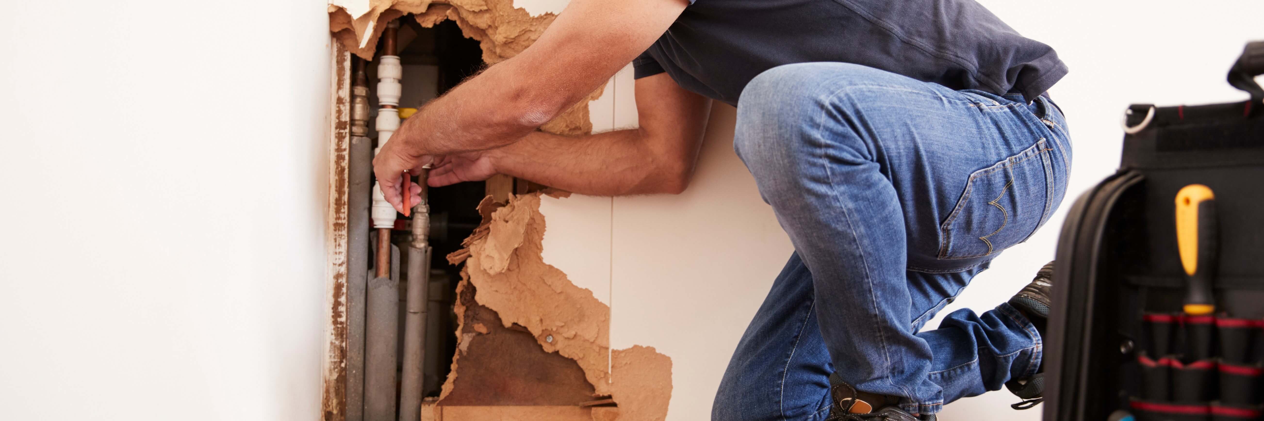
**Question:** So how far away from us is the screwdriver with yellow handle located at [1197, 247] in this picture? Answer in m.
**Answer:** 1.096 meters

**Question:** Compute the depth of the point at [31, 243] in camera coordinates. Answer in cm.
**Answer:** 118.4 centimeters

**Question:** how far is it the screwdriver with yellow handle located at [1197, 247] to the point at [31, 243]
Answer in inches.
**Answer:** 58.7 inches

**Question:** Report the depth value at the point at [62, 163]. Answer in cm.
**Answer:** 122.5 centimeters

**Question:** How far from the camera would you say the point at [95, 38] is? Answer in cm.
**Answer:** 127.8 centimeters

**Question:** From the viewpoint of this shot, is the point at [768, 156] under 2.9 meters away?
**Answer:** yes

